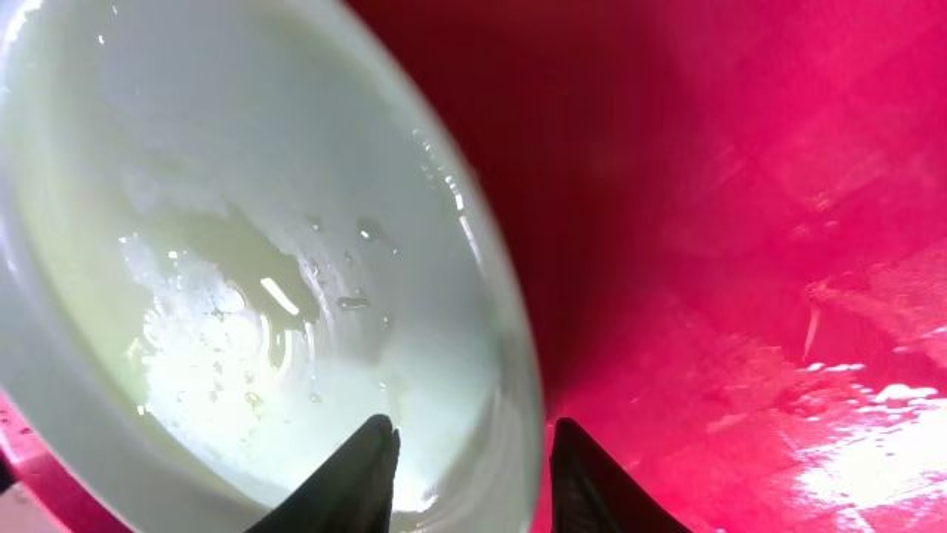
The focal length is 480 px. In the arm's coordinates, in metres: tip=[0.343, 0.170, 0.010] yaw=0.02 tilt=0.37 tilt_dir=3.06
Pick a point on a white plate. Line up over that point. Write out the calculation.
White plate: at (255, 252)
Spot straight below the gripper: (490, 401)
Error right in the image ~ -0.059 m
Error up in the image ~ 0.027 m
Image right, in the arm's axes = (cos(yaw), sin(yaw)) = (cos(0.02), sin(0.02)) = (1.000, 0.020)
Image up, in the arm's axes = (-sin(yaw), cos(yaw)) = (-0.020, 1.000)
Move = error right * image right + error up * image up = -0.059 * (1.000, 0.020) + 0.027 * (-0.020, 1.000) = (-0.060, 0.026) m
Goal = tip + move = (0.343, 0.170) + (-0.060, 0.026) = (0.283, 0.196) m
Distance to move = sqrt((-0.060)**2 + 0.026**2) = 0.065 m
Lined up before the move (within 0.02 m)? 0.065 >= 0.02, so no
